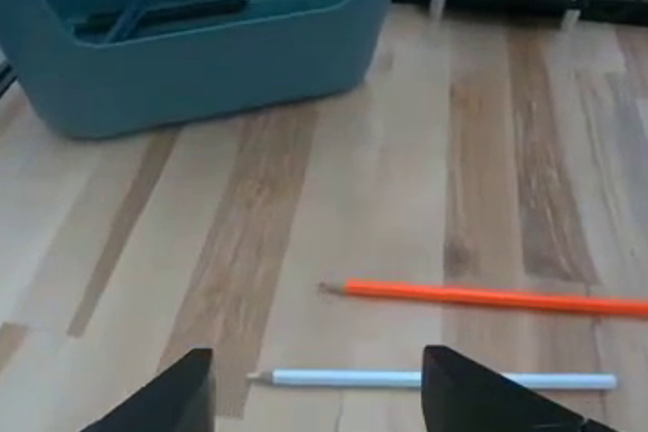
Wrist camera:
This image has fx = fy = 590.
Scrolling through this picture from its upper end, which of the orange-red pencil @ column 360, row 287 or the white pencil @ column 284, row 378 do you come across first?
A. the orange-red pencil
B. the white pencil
A. the orange-red pencil
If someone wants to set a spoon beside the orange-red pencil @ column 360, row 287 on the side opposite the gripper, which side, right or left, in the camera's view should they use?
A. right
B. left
A. right
